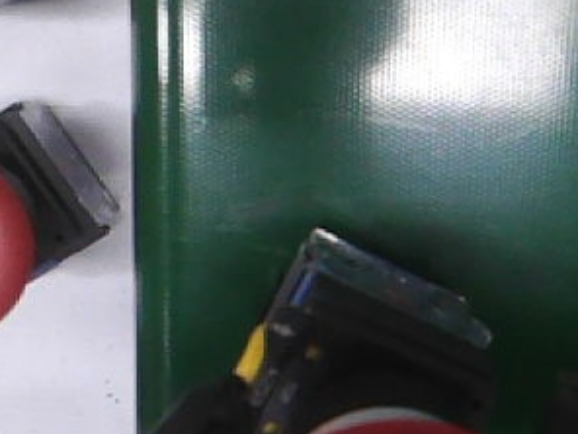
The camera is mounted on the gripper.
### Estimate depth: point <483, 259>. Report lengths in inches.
7.2 in.

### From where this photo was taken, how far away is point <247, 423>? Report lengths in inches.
5.0 in.

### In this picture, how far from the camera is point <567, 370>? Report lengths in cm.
18.6 cm.

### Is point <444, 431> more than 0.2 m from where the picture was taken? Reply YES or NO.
NO.

